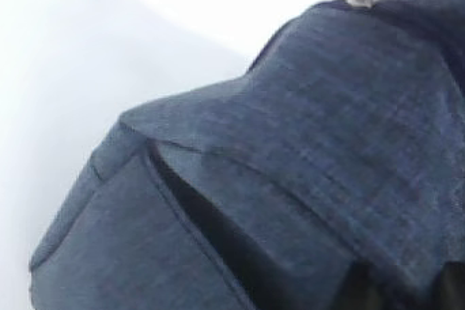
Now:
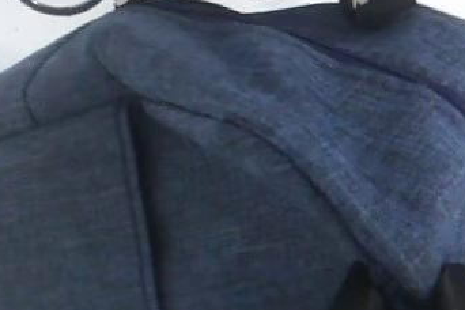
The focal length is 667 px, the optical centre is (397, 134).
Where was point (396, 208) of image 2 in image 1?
moved
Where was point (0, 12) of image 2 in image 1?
out of view
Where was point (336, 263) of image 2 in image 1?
moved
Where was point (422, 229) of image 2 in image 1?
moved
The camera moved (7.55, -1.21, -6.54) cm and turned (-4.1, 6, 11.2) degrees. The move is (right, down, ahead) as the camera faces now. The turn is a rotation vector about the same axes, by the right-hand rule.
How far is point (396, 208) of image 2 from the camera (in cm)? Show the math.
Same point in image 1: it moved, so can't triangulate
Depth: about 10.7 cm
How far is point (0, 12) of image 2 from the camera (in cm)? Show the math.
Same point in image 1: out of view, so can't triangulate
Depth: about 36.0 cm
